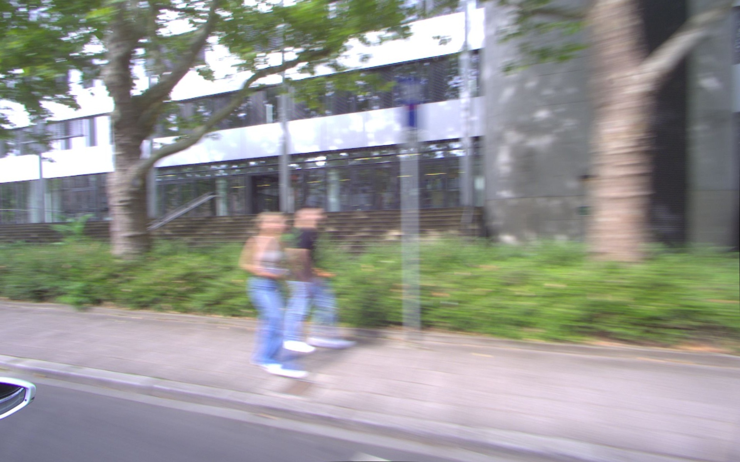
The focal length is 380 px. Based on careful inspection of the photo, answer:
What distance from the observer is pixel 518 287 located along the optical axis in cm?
510

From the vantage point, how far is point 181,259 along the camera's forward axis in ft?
25.7

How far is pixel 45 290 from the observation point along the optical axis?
770 cm

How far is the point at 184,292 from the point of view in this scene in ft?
21.7

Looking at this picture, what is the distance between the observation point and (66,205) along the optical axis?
1198 inches

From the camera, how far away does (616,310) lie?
4.05 metres

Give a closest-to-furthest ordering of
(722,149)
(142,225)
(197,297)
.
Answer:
(197,297), (142,225), (722,149)

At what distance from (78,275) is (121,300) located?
127 cm

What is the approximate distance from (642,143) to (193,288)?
7.01m

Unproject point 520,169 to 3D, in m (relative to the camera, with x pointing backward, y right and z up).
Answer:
(-11.97, 4.74, 2.07)

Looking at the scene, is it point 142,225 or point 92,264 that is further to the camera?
point 142,225

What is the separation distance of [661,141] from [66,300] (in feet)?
48.6

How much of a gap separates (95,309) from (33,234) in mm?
17386

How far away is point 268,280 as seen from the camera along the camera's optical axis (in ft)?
13.1

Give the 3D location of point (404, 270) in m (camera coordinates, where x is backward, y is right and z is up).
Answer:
(-6.34, 0.56, -0.52)

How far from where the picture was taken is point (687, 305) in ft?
13.1

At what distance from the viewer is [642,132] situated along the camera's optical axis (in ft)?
14.5

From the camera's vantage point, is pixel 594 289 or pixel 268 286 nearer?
pixel 268 286

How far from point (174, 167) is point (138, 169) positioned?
17.5 meters

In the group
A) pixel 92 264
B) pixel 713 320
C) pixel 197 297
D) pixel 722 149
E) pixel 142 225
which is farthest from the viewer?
pixel 722 149

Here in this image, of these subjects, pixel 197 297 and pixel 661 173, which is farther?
pixel 661 173

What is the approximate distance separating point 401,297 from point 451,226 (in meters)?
7.35

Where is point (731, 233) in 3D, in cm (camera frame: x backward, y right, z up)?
(-1044, 997, 11)
